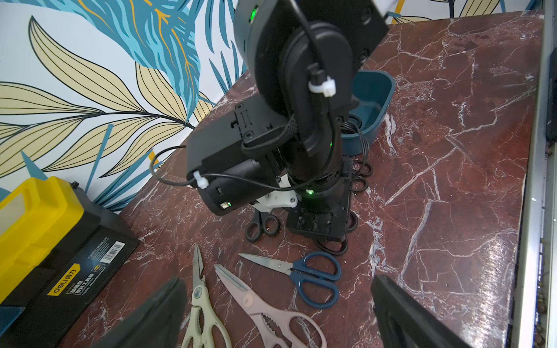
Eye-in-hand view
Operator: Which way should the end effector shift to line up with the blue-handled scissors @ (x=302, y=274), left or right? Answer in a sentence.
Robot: Aligning the TCP with the blue-handled scissors @ (x=302, y=274) requires a shift to the right.
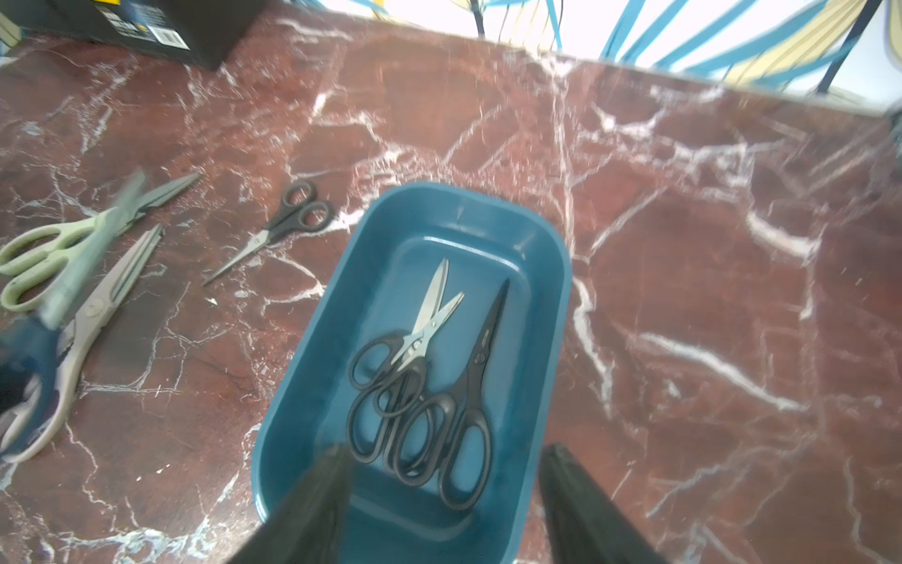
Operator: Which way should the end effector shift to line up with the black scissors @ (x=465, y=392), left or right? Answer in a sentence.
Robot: Aligning the TCP with the black scissors @ (x=465, y=392) requires a shift to the right.
